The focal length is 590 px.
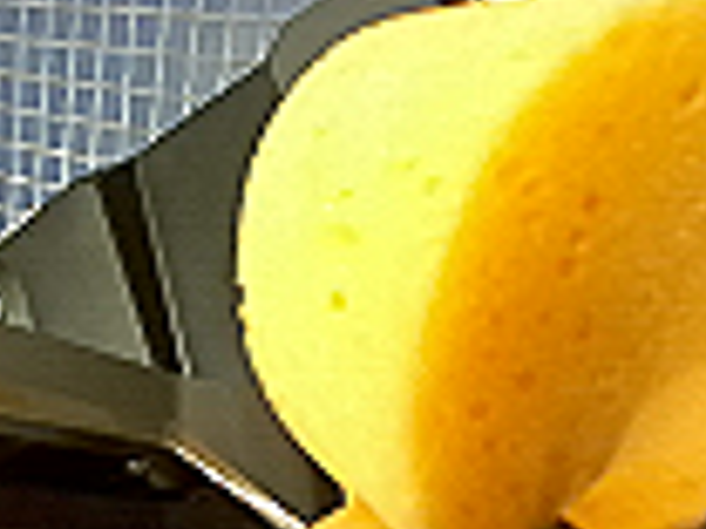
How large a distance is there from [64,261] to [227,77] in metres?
0.342

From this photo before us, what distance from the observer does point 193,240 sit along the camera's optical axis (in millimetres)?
502

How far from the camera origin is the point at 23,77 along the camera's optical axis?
89.7 centimetres

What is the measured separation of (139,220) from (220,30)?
13.42 inches

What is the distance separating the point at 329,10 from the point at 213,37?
40.1 cm

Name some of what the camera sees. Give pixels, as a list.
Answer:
- orange-yellow sponge [566,274]

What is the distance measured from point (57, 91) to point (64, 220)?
0.452 metres

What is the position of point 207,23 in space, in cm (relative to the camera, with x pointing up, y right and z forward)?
(30.9, -18.6, 75.5)

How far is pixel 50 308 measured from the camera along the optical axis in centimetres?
53.0

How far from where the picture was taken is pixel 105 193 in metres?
0.512

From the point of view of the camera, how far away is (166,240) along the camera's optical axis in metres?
0.518

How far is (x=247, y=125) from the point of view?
487mm

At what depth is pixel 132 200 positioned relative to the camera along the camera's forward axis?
0.530m

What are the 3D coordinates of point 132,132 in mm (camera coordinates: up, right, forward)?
(185, -307, 826)

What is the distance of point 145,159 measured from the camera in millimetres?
542

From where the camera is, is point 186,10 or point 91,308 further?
point 186,10
